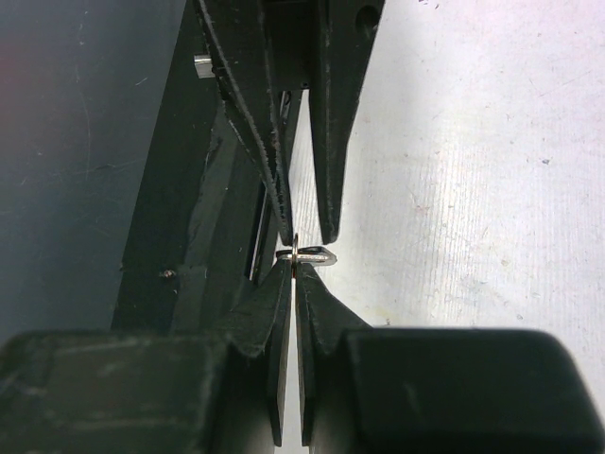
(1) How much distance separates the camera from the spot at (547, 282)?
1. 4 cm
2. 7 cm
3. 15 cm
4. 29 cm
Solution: 4.
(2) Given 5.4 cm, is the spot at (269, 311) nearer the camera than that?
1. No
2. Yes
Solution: 1.
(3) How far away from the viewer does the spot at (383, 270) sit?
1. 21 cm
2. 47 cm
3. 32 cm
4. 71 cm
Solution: 3.
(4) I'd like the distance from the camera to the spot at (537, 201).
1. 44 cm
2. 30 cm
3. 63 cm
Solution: 2.
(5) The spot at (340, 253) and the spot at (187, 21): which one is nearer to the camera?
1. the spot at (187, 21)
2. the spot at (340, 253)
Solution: 2.
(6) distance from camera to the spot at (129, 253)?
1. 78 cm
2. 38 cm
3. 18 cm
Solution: 2.
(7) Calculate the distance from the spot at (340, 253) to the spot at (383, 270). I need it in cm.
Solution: 4 cm
